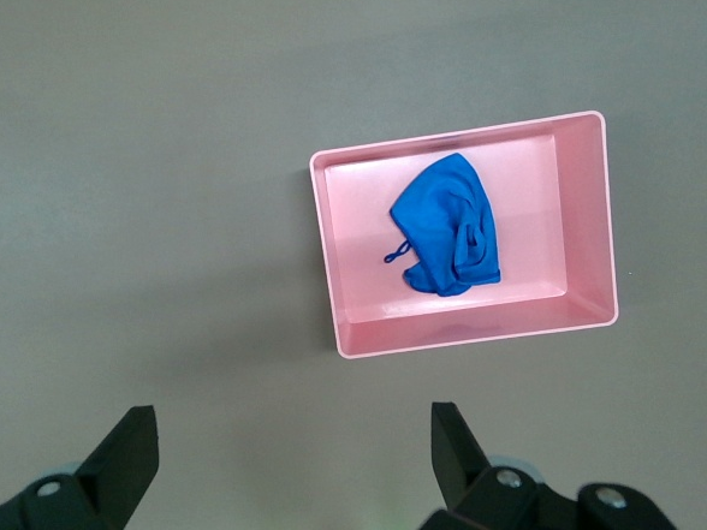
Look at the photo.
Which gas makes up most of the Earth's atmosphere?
Nitrogen
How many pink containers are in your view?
Just one
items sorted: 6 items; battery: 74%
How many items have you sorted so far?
I have sorted 6 items so far.
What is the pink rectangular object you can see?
It is a shallow, open-topped container, like a bin or tray.
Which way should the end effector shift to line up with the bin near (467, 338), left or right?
Looks like right.
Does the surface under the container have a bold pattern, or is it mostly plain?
The surface is mostly plain, with only soft shadows and sheen on it.
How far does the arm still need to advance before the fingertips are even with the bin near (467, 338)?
Close to 14.8 inches.
